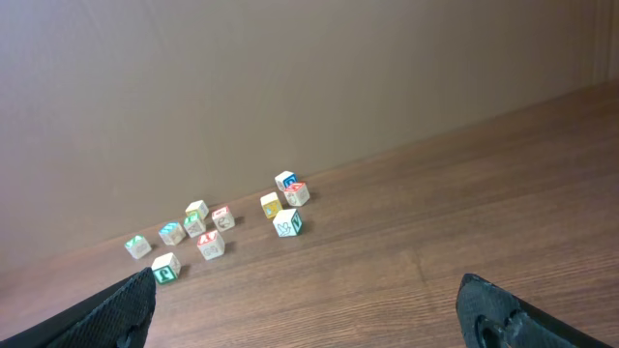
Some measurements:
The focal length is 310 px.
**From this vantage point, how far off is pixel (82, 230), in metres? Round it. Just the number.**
0.70

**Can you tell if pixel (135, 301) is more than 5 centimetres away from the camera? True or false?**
true

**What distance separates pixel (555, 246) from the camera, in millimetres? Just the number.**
295

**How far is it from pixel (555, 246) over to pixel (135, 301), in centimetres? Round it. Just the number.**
36

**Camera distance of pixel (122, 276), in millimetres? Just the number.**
536

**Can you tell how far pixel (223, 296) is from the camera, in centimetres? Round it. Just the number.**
40

